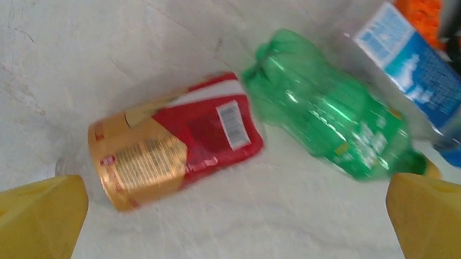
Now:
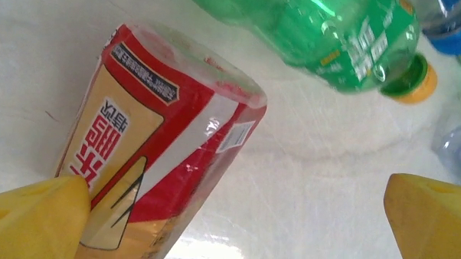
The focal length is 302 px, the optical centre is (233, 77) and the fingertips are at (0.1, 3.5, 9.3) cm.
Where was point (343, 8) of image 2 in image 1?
[347, 114]
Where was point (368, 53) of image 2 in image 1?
[370, 146]
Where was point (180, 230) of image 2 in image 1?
out of view
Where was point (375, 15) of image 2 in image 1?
[369, 118]
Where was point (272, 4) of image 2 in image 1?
[298, 111]
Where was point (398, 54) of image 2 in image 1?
[399, 151]
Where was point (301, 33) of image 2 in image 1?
[319, 130]
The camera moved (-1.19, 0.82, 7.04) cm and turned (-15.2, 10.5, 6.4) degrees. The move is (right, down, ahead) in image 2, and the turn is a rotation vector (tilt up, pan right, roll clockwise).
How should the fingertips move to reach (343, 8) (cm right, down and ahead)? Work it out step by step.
Same point in image 1: (347, 114)
Lens distortion: small
With the camera's turn undone = (347, 114) rotated by (15.2, -10.5, -6.4) degrees = (287, 24)
Disparity in x = 287 - 343 = -56 px
Pixels from centre = 287 - 233 = 54 px
Depth = (focal length × move right - pixels from centre × move ahead) / disparity = (302 × (-1.19) - 54 × 7.04) / (-56) = (-359.38 - 380.16) / (-56) = -739.54 / (-56) = 13.2 cm
Right of the camera = (x - centre x) × depth / focal length = (343 - 233) × 13.2 / 302 = 4.8 cm
Down from the camera = (y - centre y) × depth / focal length = (8 - 77) × 13.2 / 302 = -3.0 cm
From the fingertips = (right, down, depth) - fingertips = (4.8, -3.0, 13.2) - (0.1, 3.5, 9.3) = (4.7, -6.5, 3.9) cm
Would closing now pinch that exact spot? no
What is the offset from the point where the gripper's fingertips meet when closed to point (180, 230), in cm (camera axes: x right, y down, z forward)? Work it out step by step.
Same point in image 1: out of view, so can't triangulate
Depth ≈ 9.5 cm
Right of the camera = (x - centre x) × depth / focal length = (180 - 233) × 9.5 / 302 = -1.7 cm
Down from the camera = (y - centre y) × depth / focal length = (230 - 77) × 9.5 / 302 = 4.8 cm
From the fingertips = (right, down, depth) - fingertips = (-1.7, 4.8, 9.5) - (0.1, 3.5, 9.3) = (-1.8, 1.3, 0.2) cm
Would closing now pinch that exact spot? maybe
